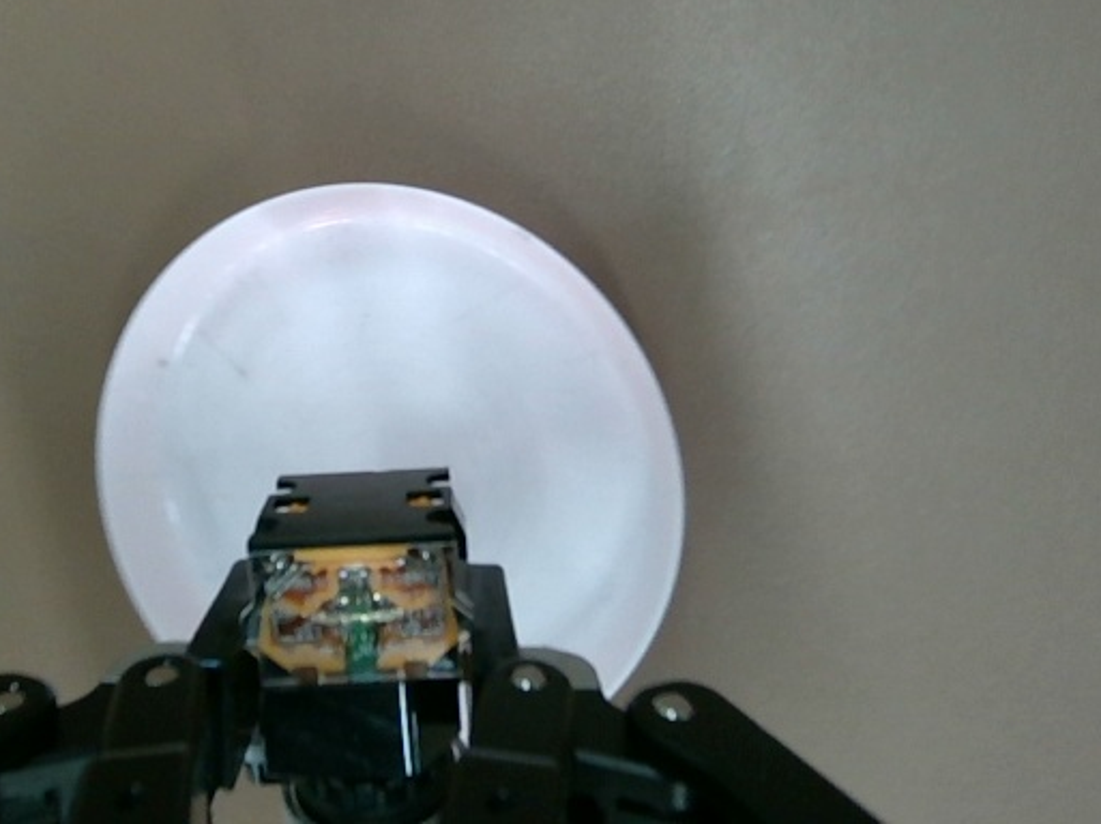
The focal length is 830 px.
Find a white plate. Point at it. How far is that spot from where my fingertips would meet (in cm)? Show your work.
Where the fingertips would meet: at (373, 614), depth ≈ 16.4 cm
White plate: at (348, 325), depth ≈ 25.8 cm
Ahead = object depth - fingertip depth = 25.8 - 16.4 = 9.4 cm
Right of the fingertips ≈ -1.4 cm
Down from the fingertips ≈ -5.6 cm
Total distance = sqrt(ahead^2 + right^2 + down^2) = sqrt(9.4^2 + (-1.4)^2 + (-5.6)^2) = 11.0 cm
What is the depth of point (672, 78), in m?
0.23
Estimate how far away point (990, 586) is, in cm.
22.7
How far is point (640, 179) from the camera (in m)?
0.24
